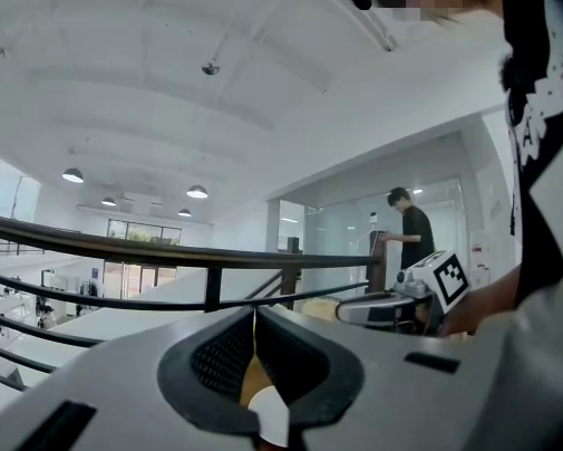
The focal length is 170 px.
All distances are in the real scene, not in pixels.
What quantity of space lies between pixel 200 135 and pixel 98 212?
542.9 cm

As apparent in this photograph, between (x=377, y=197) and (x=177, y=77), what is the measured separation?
472.6cm

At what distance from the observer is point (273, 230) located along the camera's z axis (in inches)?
161.01

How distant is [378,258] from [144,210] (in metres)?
6.94

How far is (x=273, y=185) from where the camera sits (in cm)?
351.5

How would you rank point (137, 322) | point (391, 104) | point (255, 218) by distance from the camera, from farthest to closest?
point (255, 218), point (391, 104), point (137, 322)

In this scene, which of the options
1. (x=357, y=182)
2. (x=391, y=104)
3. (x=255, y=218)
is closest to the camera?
(x=391, y=104)

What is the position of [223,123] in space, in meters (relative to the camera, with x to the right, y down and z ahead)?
(-1.238, -2.321, 3.286)

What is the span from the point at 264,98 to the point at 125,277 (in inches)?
333.78

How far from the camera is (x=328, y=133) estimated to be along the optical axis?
7.895 feet

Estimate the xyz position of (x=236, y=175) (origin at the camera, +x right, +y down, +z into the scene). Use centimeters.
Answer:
(-141.5, -162.3, 518.6)

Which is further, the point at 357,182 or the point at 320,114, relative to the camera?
the point at 357,182

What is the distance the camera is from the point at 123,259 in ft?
1.40

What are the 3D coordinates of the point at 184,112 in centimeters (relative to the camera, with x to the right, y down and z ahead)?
(-197.4, -244.5, 278.8)

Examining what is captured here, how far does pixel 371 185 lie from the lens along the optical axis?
11.674ft

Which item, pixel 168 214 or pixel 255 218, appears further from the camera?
pixel 168 214

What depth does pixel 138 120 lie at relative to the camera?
8.630 feet

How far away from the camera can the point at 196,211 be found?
5.89 meters

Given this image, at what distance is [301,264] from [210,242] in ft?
19.82

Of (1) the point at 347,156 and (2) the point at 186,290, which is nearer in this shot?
(2) the point at 186,290

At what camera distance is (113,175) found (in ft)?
13.27

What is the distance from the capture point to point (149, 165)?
414.3 cm

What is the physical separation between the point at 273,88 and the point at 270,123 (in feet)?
3.11
